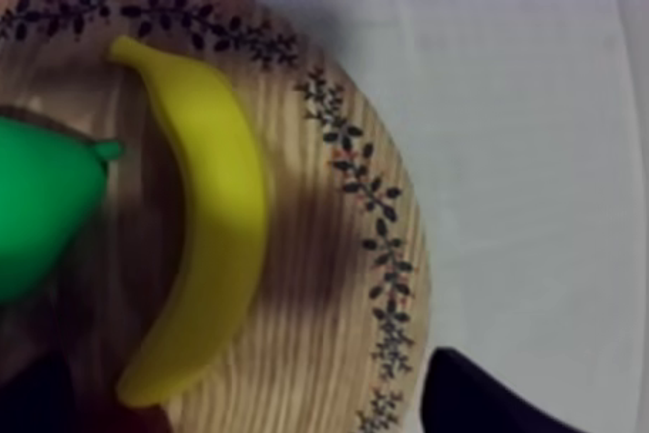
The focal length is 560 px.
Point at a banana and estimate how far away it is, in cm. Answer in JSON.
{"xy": [197, 107], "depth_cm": 19.6}
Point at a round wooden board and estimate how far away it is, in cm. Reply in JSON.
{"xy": [286, 423], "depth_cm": 25.3}
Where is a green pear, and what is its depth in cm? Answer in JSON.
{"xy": [0, 181], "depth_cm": 15.5}
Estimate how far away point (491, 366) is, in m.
0.294
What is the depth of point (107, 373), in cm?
22.7
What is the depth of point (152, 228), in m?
0.226
